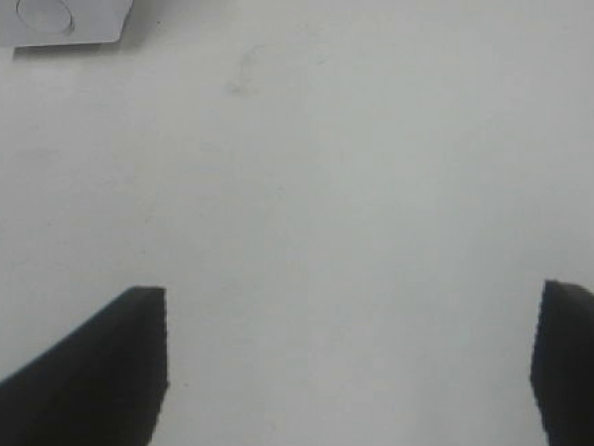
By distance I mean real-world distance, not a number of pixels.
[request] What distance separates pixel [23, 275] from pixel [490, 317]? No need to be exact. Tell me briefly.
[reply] That's roughly 273 mm.
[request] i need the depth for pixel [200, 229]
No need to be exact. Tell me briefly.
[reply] Around 430 mm.
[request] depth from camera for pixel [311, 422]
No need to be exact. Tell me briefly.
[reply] Looks like 360 mm.
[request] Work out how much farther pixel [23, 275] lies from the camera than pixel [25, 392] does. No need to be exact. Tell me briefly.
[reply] The gap is 336 mm.
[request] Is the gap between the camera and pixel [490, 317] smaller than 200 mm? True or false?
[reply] False
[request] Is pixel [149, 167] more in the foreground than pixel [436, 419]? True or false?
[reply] False
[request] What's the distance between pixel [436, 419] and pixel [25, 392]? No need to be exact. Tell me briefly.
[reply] Somewhere around 299 mm.
